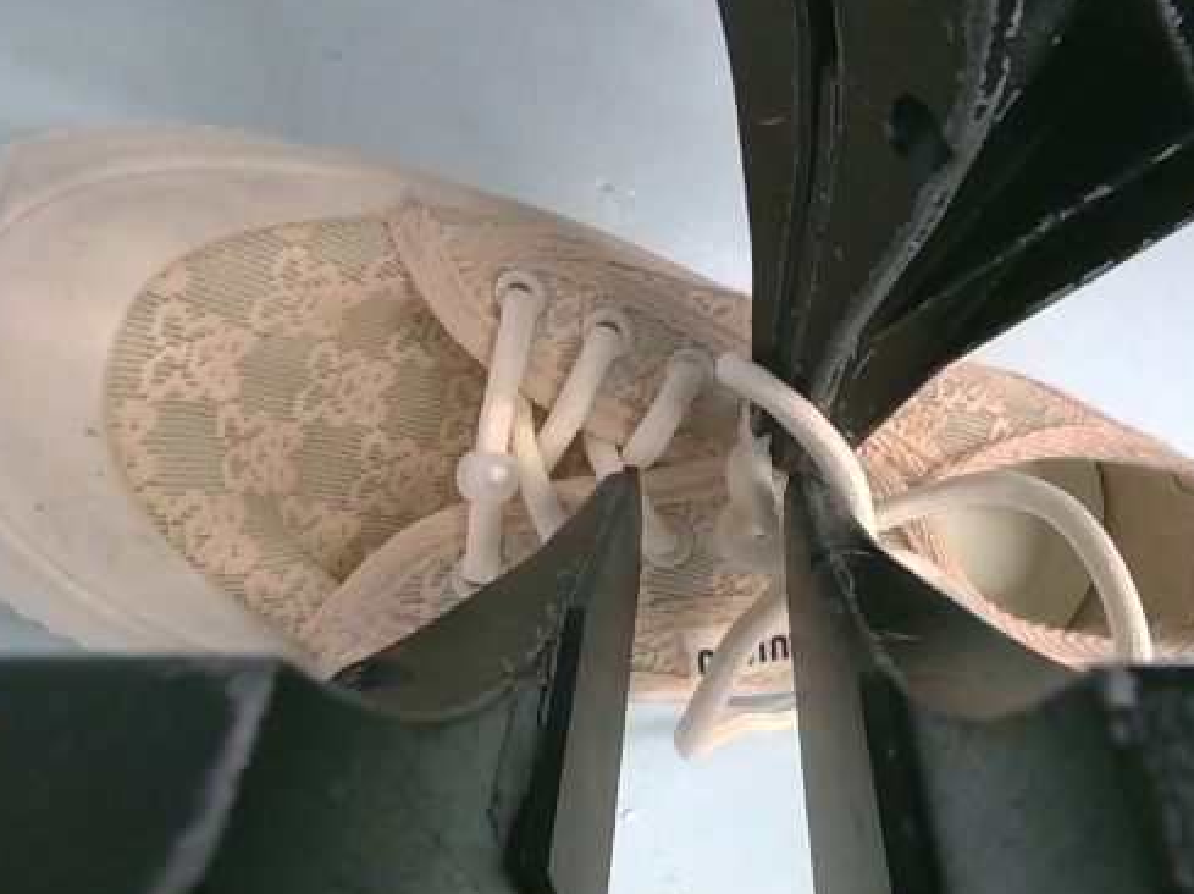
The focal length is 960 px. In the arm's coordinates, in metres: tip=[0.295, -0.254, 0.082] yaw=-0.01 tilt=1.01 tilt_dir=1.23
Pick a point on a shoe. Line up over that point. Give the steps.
Shoe: pixel (277, 392)
Where the gripper would land: (681, 495)
Gap right in the image ≈ -0.060 m
Gap up in the image ≈ 0.017 m
Image right, in the arm's axes = (cos(yaw), sin(yaw)) = (cos(-0.01), sin(-0.01)) = (1.000, -0.010)
Image up, in the arm's axes = (-sin(yaw), cos(yaw)) = (0.010, 1.000)
Move = gap right × image right + gap up × image up = -0.060 × (1.000, -0.010) + 0.017 × (0.010, 1.000) = (-0.060, 0.018) m
New position = tip + move = (0.295, -0.254) + (-0.060, 0.018) = (0.235, -0.236) m
Distance to move = √((-0.060)² + 0.018²) = 0.063 m
Lined up before the move (within 0.02 m)? 0.063 ≥ 0.02, so no
